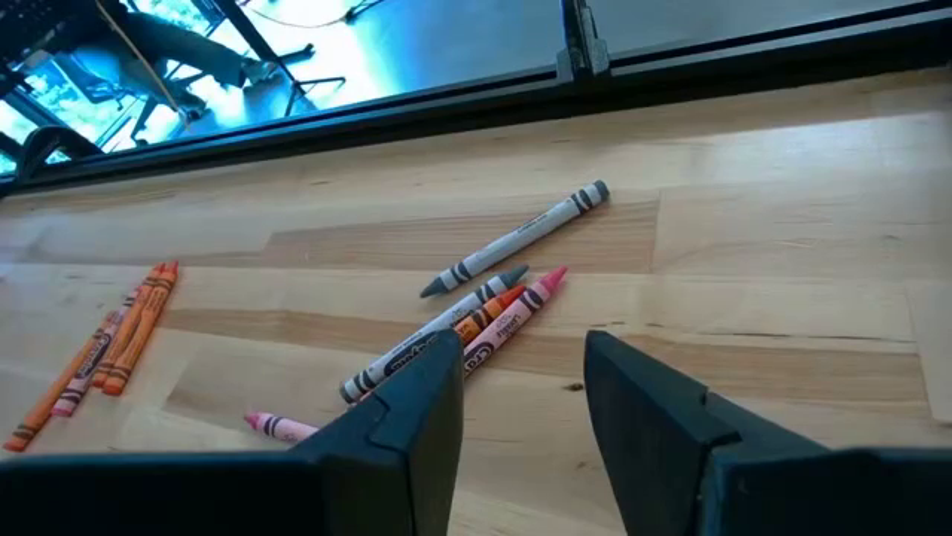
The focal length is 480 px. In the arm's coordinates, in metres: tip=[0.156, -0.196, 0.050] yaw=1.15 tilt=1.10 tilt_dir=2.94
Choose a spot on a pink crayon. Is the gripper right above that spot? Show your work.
Pink crayon: at (500, 329)
Where the gripper would land: (597, 444)
Gap right in the picture ≈ -0.029 m
Gap up in the picture ≈ 0.046 m
Picture right, in the arm's axes = (cos(yaw), sin(yaw)) = (cos(1.15), sin(1.15)) = (0.408, 0.913)
Picture up, in the arm's axes = (-sin(yaw), cos(yaw)) = (-0.913, 0.408)
Move = gap right * picture right + gap up * picture up = -0.029 * (0.408, 0.913) + 0.046 * (-0.913, 0.408) = (-0.054, -0.008) m
Target = tip + move = (0.156, -0.196) + (-0.054, -0.008) = (0.102, -0.204) m
Distance to move = sqrt((-0.054)^2 + (-0.008)^2) = 0.055 m
Lined up (within 0.02 m)? 0.055 >= 0.02, so no
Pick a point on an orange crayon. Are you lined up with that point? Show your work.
Orange crayon: at (121, 372)
Where the gripper would land: (597, 444)
Gap right in the picture ≈ -0.256 m
Gap up in the picture ≈ 0.070 m
Picture right, in the arm's axes = (cos(yaw), sin(yaw)) = (cos(1.15), sin(1.15)) = (0.408, 0.913)
Picture up, in the arm's axes = (-sin(yaw), cos(yaw)) = (-0.913, 0.408)
Move = gap right * picture right + gap up * picture up = -0.256 * (0.408, 0.913) + 0.070 * (-0.913, 0.408) = (-0.168, -0.205) m
Target = tip + move = (0.156, -0.196) + (-0.168, -0.205) = (-0.012, -0.401) m
Distance to move = sqrt((-0.168)^2 + (-0.205)^2) = 0.265 m
Lined up (within 0.02 m)? 0.265 >= 0.02, so no
